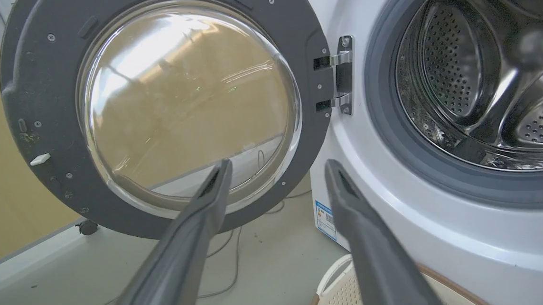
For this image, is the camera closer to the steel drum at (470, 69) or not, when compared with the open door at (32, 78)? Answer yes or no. No
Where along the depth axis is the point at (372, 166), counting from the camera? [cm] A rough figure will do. 45
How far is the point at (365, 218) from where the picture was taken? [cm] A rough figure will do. 7
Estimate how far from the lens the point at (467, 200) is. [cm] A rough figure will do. 33
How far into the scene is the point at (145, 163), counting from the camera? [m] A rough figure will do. 0.32
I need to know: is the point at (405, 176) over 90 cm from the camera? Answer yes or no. No
